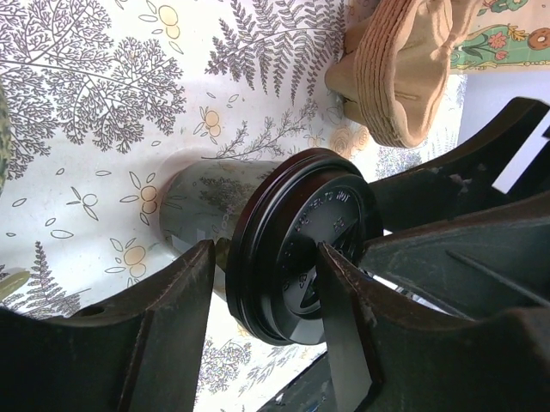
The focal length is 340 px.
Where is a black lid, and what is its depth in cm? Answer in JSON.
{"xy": [315, 199], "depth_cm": 13.0}
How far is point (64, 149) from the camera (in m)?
0.156
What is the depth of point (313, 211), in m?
0.130
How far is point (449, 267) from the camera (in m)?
0.141
